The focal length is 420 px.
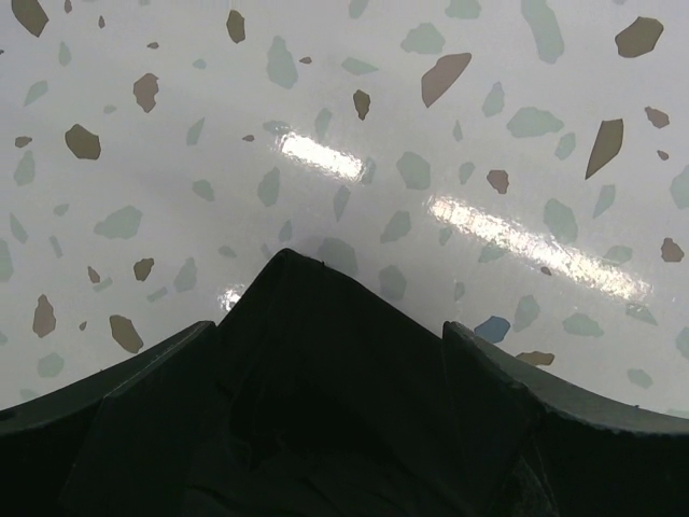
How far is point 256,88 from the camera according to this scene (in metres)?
0.185

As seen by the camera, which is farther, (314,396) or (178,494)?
(314,396)

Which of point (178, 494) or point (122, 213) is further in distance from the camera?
point (122, 213)

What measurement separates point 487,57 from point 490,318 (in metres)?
0.111

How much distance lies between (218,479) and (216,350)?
0.086 meters

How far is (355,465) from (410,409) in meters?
0.036

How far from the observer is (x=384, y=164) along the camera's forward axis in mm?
183

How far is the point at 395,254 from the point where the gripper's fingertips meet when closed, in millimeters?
54

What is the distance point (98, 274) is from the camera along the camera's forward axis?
0.652ft

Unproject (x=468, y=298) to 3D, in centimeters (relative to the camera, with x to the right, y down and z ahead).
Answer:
(5.2, 1.6, 18.5)

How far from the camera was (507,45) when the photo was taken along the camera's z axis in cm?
17.4

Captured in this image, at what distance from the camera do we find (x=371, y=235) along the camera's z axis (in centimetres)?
18.6

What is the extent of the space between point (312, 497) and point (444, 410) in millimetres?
73

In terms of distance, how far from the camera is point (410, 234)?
184mm

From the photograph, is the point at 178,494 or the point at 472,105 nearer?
the point at 178,494

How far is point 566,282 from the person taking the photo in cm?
18.0

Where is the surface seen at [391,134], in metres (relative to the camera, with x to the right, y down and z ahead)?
(0.017, -0.055, 0.182)

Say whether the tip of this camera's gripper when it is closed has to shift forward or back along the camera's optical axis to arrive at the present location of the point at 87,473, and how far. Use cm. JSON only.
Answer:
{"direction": "back", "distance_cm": 7.4}

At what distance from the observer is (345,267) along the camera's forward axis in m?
0.188

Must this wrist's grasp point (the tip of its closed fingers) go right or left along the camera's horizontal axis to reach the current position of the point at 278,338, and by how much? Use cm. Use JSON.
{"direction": "left", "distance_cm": 2.4}

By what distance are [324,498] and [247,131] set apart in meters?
0.170

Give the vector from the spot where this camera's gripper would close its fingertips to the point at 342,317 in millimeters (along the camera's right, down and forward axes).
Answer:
(4, 0, 36)

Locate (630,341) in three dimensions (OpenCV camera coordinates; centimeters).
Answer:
(12.1, 3.5, 18.0)

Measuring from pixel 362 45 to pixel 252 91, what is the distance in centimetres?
5.2

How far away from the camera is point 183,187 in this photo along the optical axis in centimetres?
19.1
